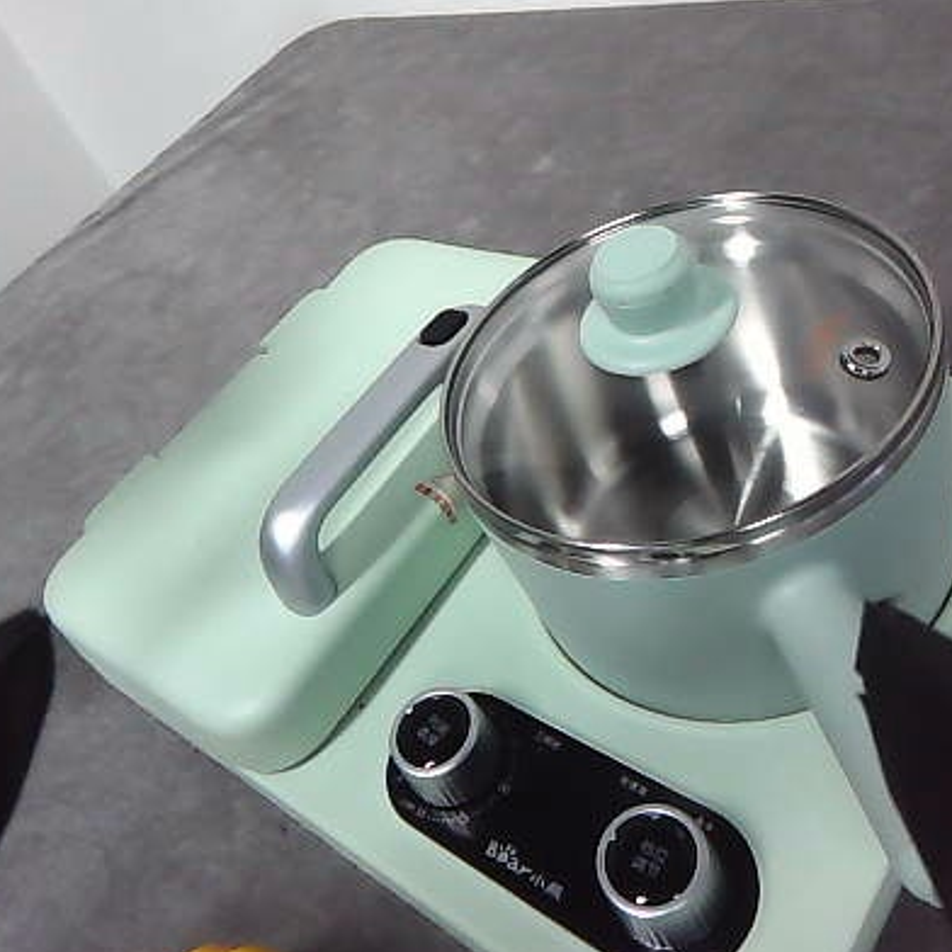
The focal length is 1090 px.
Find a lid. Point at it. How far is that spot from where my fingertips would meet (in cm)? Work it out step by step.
Where the fingertips would meet: at (463, 643), depth ≈ 12.3 cm
Lid: at (695, 384), depth ≈ 32.5 cm
Forward = object depth − fingertip depth = 32.5 − 12.3 = 20.2 cm
Right of the fingertips ≈ 7.1 cm
Down from the fingertips ≈ -2.8 cm
Total distance = √(forward² + right² + down²) = √(20.2² + 7.1² + (-2.8)²) = 21.6 cm
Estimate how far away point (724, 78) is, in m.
0.73
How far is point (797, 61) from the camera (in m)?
0.72
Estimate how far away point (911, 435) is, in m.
0.30
